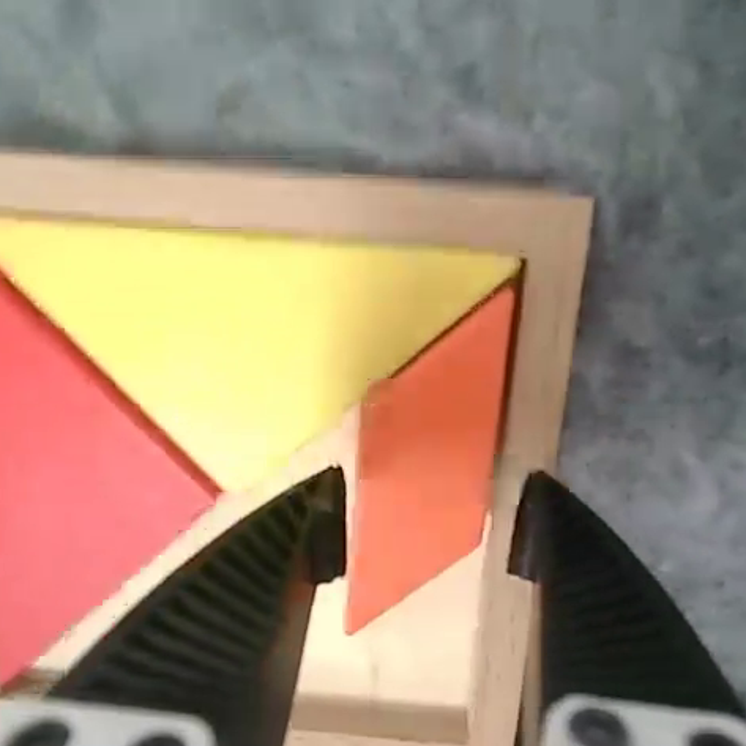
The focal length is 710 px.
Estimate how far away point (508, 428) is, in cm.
13.3
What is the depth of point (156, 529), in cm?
14.1
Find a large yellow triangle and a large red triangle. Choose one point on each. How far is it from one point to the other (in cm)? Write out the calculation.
Large yellow triangle: at (249, 314), depth: about 12.9 cm
Large red triangle: at (48, 458), depth: about 13.8 cm
Difference in the image plane: about 4.9 cm
Depth difference = 13.8 - 12.9 = 0.9 cm
Straight-line distance = sqrt(difference in the image plane^2 + depth difference^2) = sqrt(4.9^2 + 0.9^2) = 5.0 cm
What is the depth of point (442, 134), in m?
0.126
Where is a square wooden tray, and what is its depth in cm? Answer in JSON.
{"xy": [560, 314], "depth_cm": 12.7}
